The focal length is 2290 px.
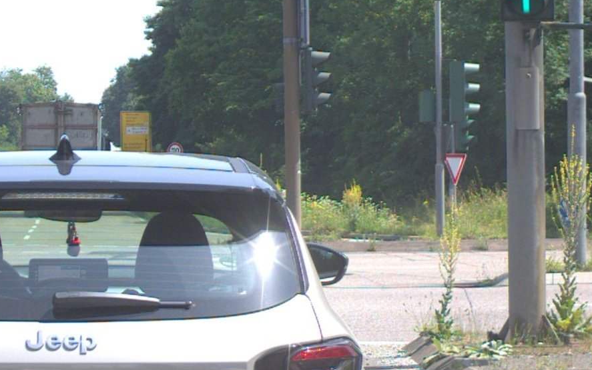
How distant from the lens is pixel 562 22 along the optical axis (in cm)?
6403

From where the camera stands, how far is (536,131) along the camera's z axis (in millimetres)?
64538

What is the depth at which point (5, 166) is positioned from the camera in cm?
678

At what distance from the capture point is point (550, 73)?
64.1m

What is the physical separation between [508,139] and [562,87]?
9.95 ft

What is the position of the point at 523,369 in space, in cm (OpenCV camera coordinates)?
(154, 124, 1559)

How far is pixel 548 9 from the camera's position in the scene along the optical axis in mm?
63627

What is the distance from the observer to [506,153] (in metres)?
66.9

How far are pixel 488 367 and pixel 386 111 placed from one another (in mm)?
55138

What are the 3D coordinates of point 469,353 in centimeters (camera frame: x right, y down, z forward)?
(124, 120, 1646)

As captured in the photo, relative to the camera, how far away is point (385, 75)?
7217 cm

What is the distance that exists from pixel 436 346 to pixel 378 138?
2085 inches

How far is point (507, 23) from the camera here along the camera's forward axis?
6423 centimetres

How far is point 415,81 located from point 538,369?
52.6 meters

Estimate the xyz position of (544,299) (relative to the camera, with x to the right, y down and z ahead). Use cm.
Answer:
(263, 121, 2446)

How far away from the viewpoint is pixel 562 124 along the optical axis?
65.9 meters
